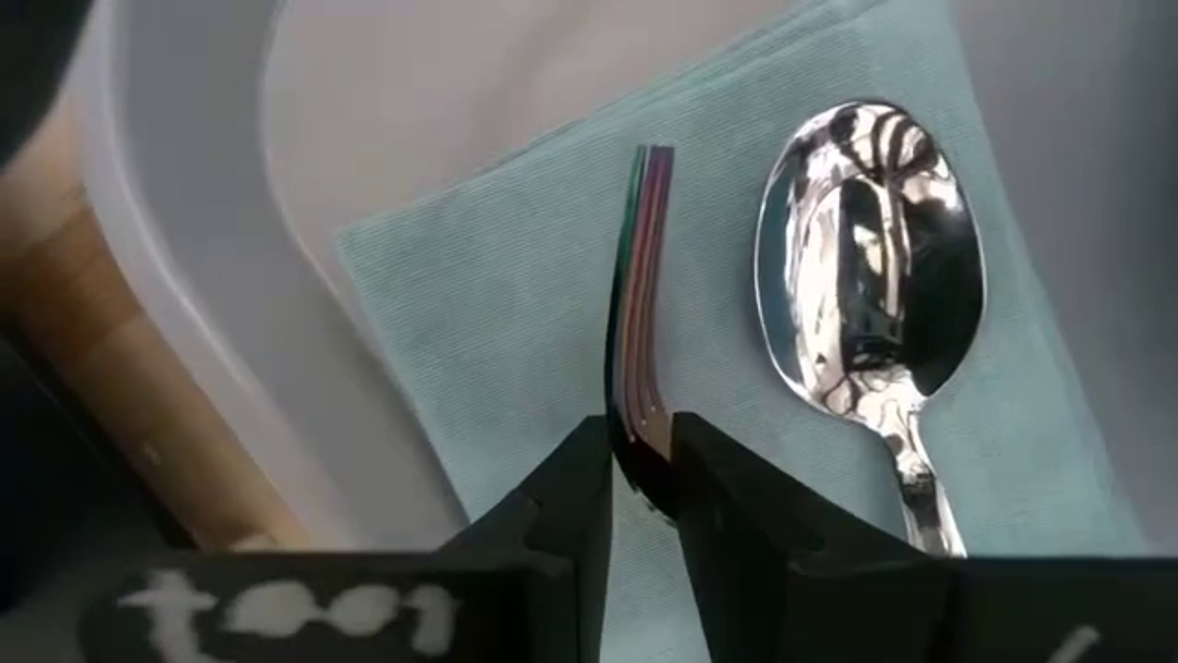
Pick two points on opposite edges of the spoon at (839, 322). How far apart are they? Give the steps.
Actual size ≈ 3.8 cm
Endpoints: (760, 317), (973, 332)
Size in pixels = sqrt((973 - 760)^2 + (332 - 317)^2) = 214 px
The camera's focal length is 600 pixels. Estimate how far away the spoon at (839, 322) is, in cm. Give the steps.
Distance from the camera = focal length * actual size / size in pixels = 600 * 3.8 / 214 = 10.7 cm
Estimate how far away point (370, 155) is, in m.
0.115
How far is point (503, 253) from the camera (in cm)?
11.7
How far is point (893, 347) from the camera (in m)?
0.106
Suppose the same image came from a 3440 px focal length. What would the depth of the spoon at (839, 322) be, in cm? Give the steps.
Distance from the camera = focal length * actual size / size in pixels = 3440 * 3.8 / 214 = 61.1 cm
